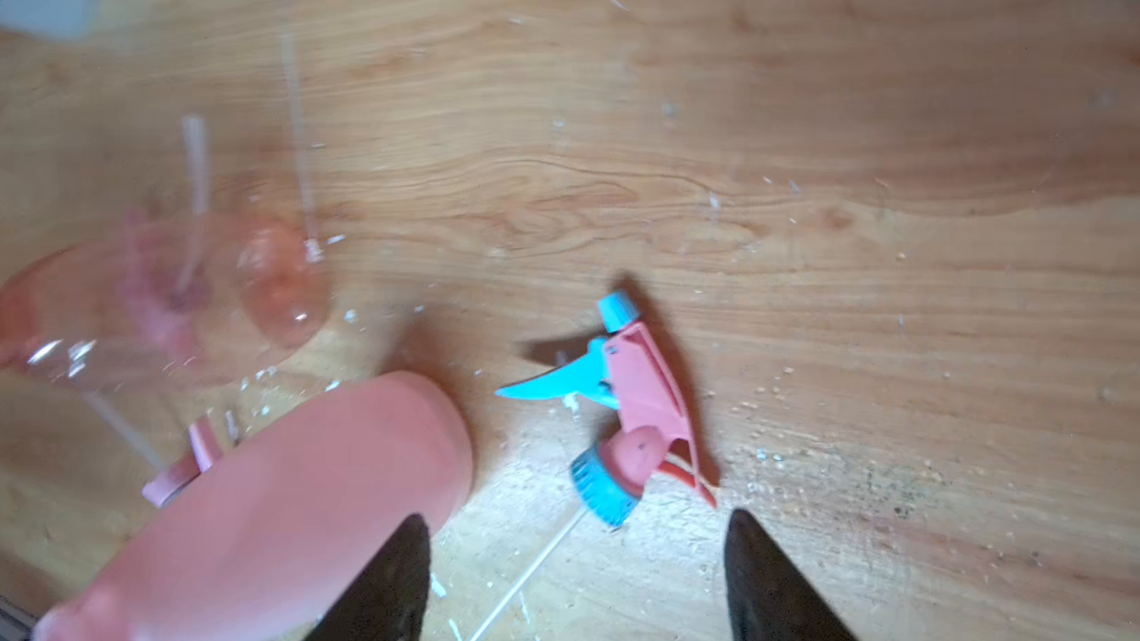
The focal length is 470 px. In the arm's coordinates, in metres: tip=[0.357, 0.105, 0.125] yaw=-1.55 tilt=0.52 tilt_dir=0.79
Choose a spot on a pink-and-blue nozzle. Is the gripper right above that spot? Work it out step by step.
Pink-and-blue nozzle: pixel (636, 398)
Where the gripper would land: (684, 365)
Gap right in the image ≈ -0.017 m
Gap up in the image ≈ -0.011 m
Image right, in the arm's axes = (cos(yaw), sin(yaw)) = (cos(-1.55), sin(-1.55)) = (0.021, -1.000)
Image up, in the arm's axes = (-sin(yaw), cos(yaw)) = (1.000, 0.021)
Move = gap right * image right + gap up * image up = -0.017 * (0.021, -1.000) + (-0.011) * (1.000, 0.021) = (-0.011, 0.017) m
Goal = tip + move = (0.357, 0.105) + (-0.011, 0.017) = (0.346, 0.122) m
Distance to move = sqrt((-0.011)^2 + 0.017^2) = 0.02025 m
Lined up (within 0.02 m)? 0.02025 >= 0.02, so no
